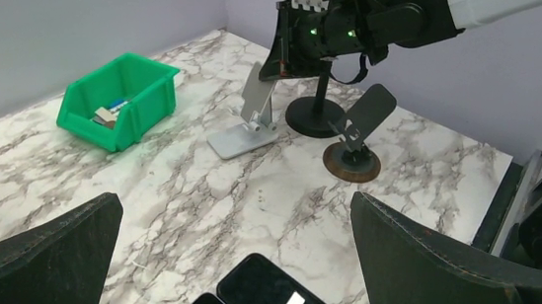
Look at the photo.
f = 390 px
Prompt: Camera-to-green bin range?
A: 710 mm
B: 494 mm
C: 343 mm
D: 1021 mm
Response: A

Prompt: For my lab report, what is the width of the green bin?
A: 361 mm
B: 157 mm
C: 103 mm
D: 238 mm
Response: B

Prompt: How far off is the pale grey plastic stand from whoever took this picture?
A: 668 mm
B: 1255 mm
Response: A

